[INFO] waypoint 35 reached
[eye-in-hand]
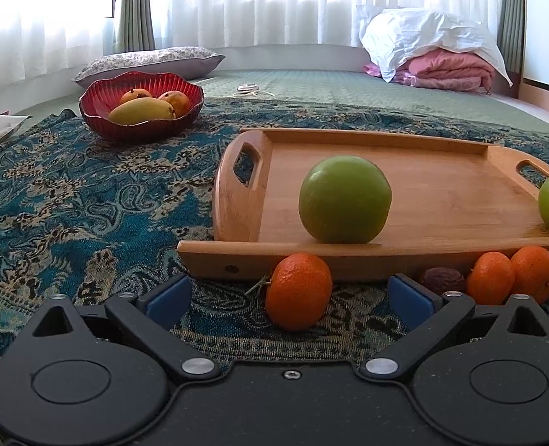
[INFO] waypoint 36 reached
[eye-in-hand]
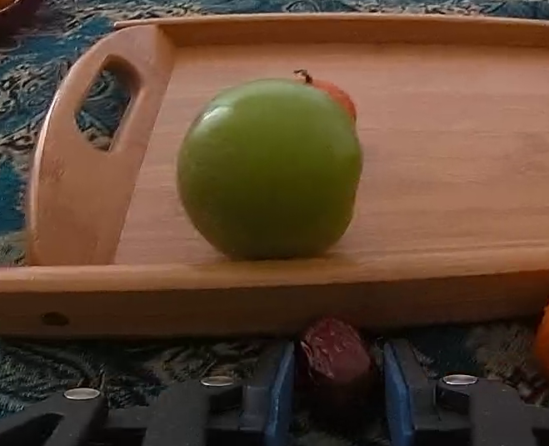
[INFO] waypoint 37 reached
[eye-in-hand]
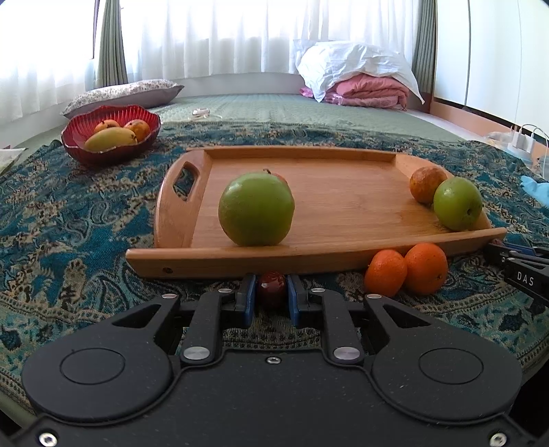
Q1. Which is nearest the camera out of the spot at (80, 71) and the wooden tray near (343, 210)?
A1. the wooden tray near (343, 210)

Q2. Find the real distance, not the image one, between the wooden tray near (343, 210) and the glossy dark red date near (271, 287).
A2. ~15.3 cm

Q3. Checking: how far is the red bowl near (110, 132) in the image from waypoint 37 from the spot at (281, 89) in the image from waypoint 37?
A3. ~144.3 cm

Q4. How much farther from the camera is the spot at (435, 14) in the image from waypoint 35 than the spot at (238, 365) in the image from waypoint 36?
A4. 94.3 cm

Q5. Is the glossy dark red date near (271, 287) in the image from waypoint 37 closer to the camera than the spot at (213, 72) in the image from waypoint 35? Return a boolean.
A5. true

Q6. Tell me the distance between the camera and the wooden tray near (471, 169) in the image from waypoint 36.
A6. ~25.5 cm

